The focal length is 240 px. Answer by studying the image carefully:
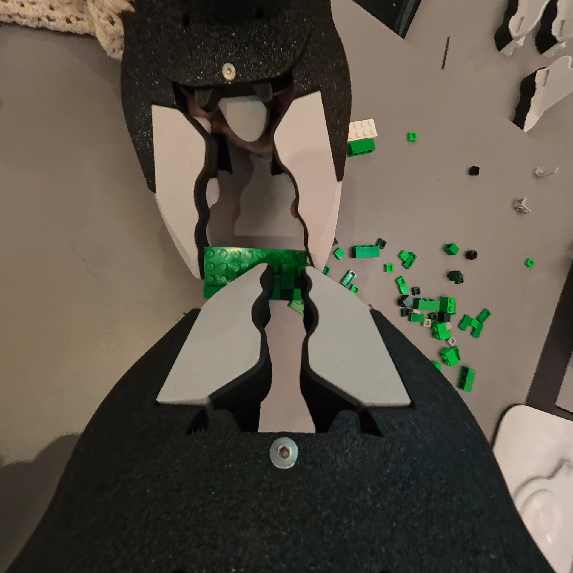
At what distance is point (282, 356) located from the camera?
213 mm

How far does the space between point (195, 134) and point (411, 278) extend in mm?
221

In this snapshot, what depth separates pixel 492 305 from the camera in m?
0.265

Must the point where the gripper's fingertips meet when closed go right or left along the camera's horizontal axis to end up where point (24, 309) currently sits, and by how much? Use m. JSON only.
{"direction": "left", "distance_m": 0.185}

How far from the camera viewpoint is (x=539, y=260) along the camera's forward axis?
0.278 meters

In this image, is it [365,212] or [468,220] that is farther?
[468,220]

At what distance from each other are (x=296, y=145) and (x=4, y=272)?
215 mm

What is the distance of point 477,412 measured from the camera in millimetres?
262

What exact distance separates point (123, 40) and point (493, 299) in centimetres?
39.0

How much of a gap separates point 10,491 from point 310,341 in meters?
0.254

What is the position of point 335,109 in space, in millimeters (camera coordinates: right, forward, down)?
(23, 112, -82)

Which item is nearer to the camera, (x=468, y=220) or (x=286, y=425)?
(x=286, y=425)

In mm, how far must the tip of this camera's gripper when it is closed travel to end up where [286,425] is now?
151

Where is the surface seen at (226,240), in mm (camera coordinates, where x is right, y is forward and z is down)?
(-50, 200, -39)

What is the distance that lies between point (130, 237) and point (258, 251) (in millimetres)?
109

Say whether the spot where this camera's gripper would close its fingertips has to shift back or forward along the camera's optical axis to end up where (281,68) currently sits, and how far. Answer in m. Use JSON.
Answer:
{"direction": "back", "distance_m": 0.039}

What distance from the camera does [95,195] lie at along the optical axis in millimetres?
179

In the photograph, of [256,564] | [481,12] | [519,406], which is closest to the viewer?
[256,564]

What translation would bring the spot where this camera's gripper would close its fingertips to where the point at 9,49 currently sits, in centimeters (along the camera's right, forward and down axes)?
(-19.1, 2.3, -15.4)

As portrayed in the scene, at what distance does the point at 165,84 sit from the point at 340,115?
82 mm

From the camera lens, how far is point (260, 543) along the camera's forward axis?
0.039m

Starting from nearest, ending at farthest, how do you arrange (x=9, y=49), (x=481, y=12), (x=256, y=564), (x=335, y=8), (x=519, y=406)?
(x=256, y=564) → (x=9, y=49) → (x=335, y=8) → (x=519, y=406) → (x=481, y=12)

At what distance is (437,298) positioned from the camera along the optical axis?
24.9 cm

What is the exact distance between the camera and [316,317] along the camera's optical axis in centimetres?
9.0

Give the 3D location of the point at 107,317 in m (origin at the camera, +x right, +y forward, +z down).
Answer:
(-0.135, 0.181, 0.024)

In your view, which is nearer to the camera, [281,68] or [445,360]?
[281,68]

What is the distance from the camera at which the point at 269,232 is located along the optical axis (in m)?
0.208
